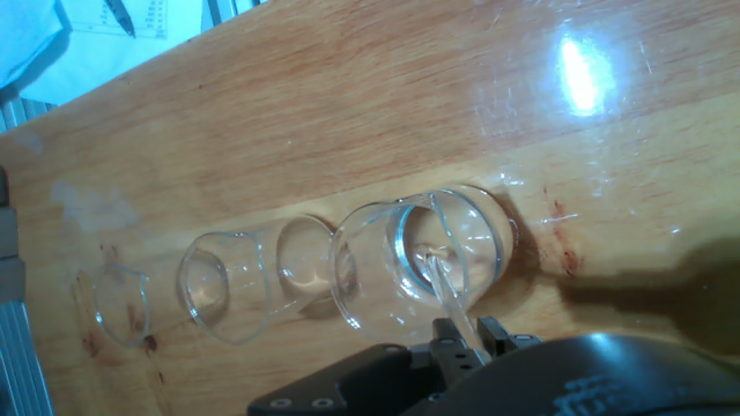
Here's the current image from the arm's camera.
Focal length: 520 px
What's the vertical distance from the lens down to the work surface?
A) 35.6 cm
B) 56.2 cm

A) 35.6 cm

